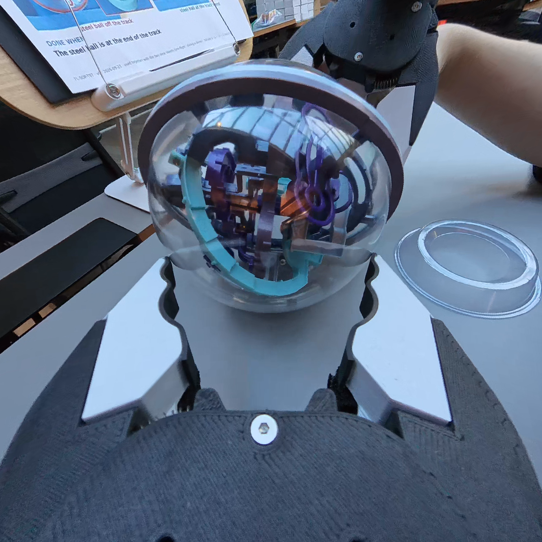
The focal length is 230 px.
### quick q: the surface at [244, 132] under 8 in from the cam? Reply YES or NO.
YES

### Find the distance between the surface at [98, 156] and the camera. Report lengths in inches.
about 39.3 in

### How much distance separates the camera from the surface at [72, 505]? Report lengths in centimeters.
about 4.0 cm

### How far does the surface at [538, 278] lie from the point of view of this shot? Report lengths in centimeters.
about 19.6 cm

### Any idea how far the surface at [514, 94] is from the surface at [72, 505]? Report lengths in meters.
about 0.372 m

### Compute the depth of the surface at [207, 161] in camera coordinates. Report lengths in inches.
about 4.1 in

